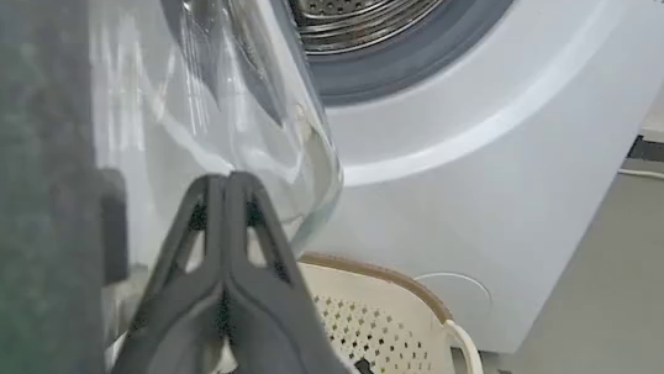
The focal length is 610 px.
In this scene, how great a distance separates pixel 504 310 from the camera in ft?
2.256

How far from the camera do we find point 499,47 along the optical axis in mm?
525

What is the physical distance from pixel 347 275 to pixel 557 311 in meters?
0.370

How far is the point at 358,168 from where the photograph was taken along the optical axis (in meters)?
0.578

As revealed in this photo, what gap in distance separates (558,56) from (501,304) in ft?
0.914

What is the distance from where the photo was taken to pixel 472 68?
0.535 meters

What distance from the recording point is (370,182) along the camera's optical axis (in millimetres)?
576

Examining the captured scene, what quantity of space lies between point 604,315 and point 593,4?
1.650 ft

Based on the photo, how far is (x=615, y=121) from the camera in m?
0.550

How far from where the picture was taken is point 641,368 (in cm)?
79.9

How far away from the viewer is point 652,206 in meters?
1.110

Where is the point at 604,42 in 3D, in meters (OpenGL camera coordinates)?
(0.213, 0.115, -0.505)

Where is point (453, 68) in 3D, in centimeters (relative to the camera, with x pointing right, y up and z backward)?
(10.2, 10.2, -53.5)

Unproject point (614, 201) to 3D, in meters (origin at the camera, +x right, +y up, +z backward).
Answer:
(0.470, -0.024, -1.097)

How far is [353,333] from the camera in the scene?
2.165ft
